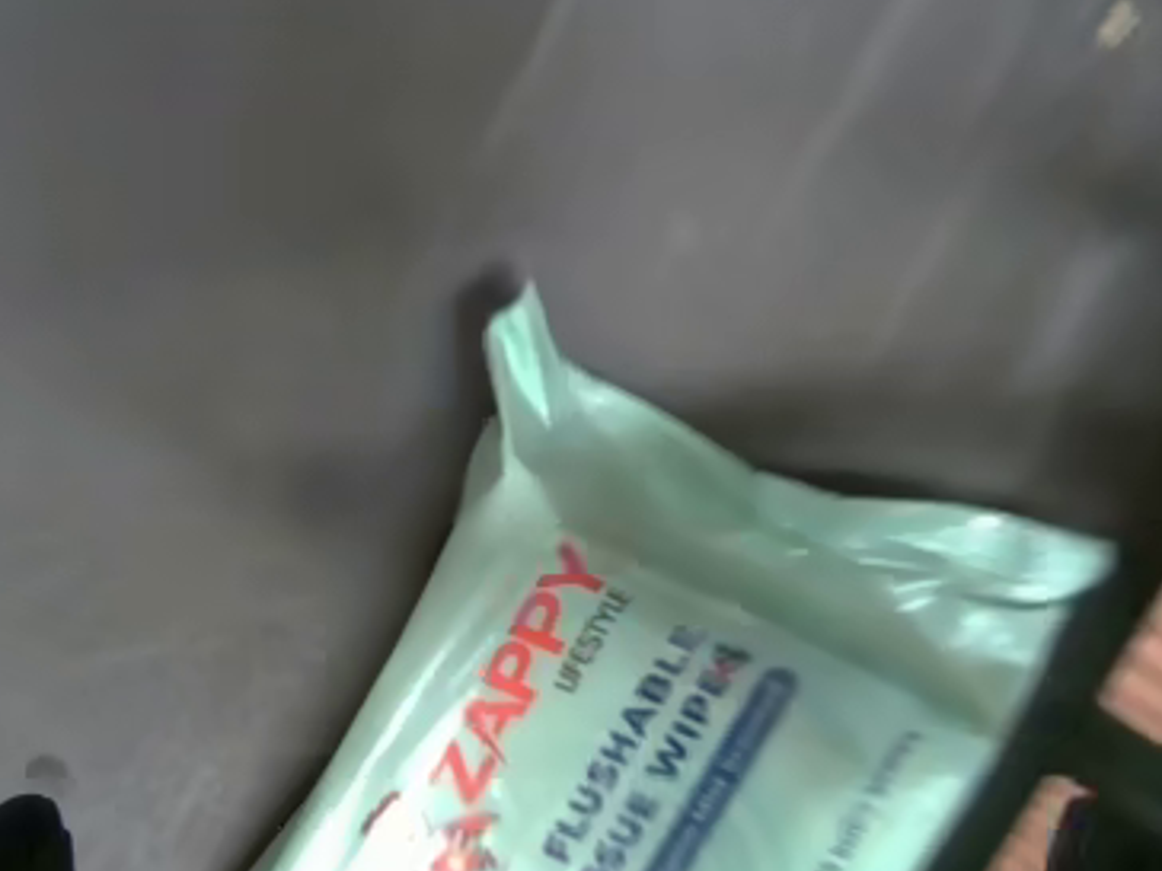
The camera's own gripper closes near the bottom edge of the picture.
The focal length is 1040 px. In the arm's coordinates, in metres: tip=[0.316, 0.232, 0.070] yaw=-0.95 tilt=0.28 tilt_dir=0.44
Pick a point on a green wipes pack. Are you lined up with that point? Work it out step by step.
Green wipes pack: at (588, 869)
Spot straight below the gripper: (518, 701)
Gap right in the picture ~ 0.009 m
Gap up in the picture ~ -0.020 m
Picture right, in the arm's axes = (cos(yaw), sin(yaw)) = (cos(-0.95), sin(-0.95)) = (0.582, -0.813)
Picture up, in the arm's axes = (-sin(yaw), cos(yaw)) = (0.813, 0.582)
Move = gap right * picture right + gap up * picture up = 0.009 * (0.582, -0.813) + (-0.020) * (0.813, 0.582) = (-0.011, -0.019) m
New position = tip + move = (0.316, 0.232) + (-0.011, -0.019) = (0.305, 0.213) m
Distance to move = sqrt((-0.011)**2 + (-0.019)**2) = 0.022 m
Lined up (within 0.02 m)? 0.022 >= 0.02, so no
